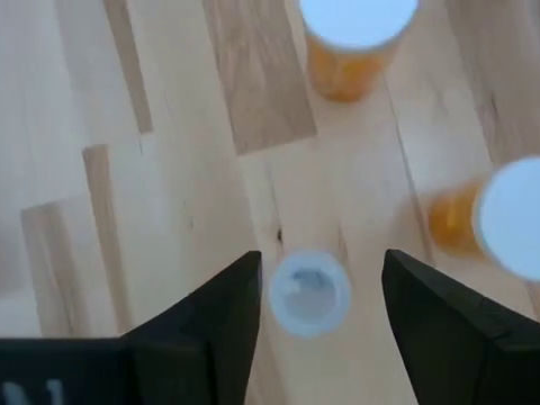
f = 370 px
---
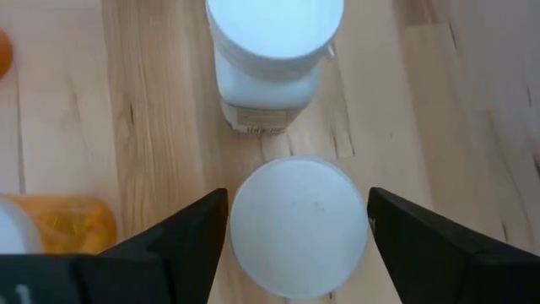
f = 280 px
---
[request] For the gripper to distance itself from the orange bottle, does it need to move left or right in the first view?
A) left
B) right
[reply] A) left
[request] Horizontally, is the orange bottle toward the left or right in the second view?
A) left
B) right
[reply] A) left
